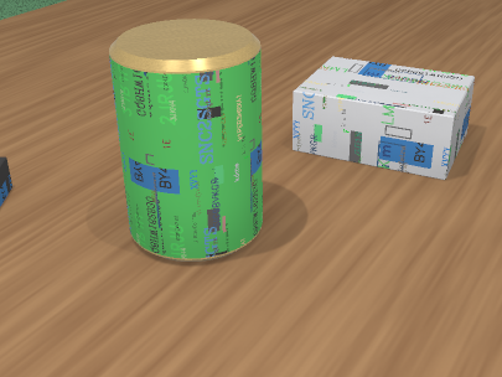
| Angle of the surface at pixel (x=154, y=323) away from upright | 90° |
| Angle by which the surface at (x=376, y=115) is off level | 90° |
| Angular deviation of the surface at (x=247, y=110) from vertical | 0° |
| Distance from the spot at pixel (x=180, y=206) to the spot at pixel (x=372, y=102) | 15.6 centimetres |
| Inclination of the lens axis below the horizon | 30° |
